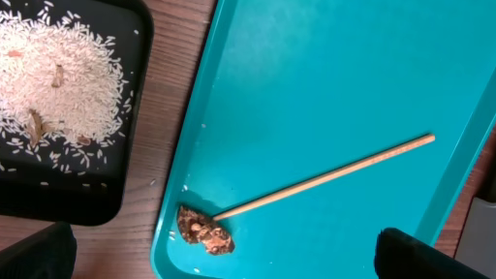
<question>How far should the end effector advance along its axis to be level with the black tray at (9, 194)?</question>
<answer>0.148 m</answer>
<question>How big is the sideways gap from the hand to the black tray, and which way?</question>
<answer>left by 0.190 m</answer>
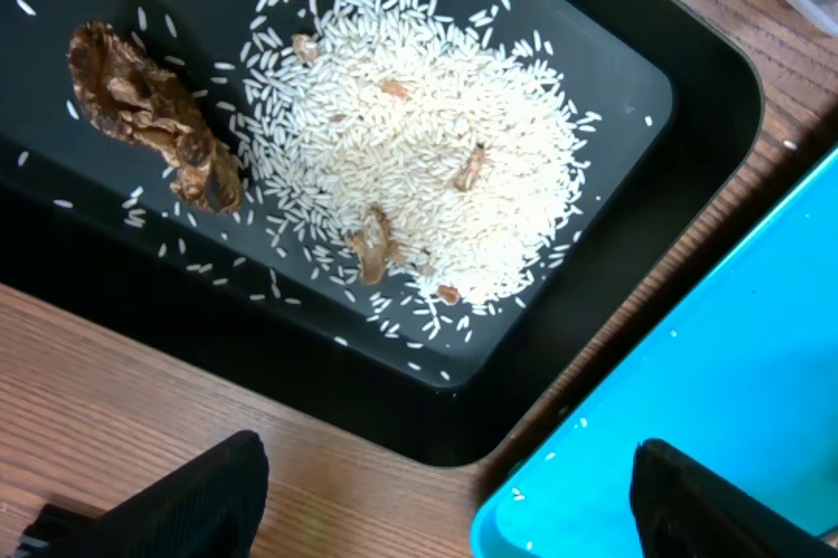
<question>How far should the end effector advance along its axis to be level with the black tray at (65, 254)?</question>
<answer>0.105 m</answer>
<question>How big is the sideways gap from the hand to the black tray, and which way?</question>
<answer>left by 0.147 m</answer>
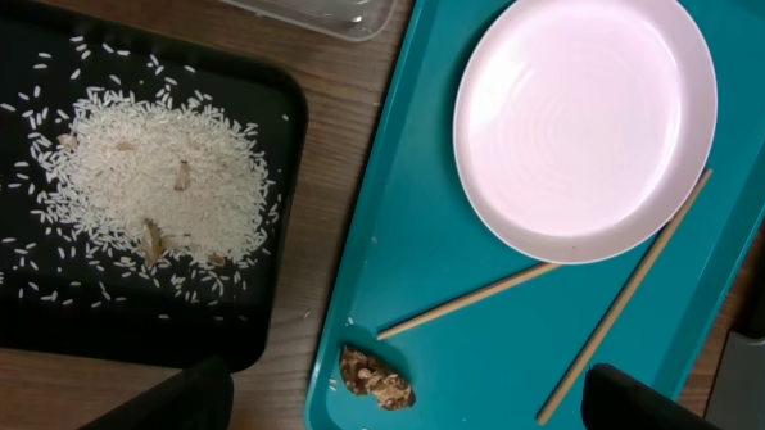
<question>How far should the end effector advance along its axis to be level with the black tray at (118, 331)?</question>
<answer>0.147 m</answer>
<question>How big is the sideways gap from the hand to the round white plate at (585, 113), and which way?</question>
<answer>right by 0.123 m</answer>
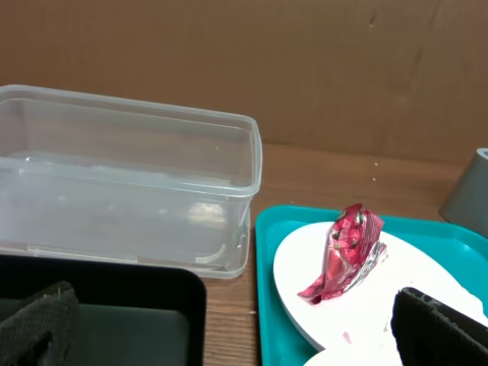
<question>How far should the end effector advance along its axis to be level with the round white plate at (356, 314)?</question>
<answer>0.144 m</answer>
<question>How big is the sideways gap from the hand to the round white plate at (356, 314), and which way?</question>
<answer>right by 0.108 m</answer>
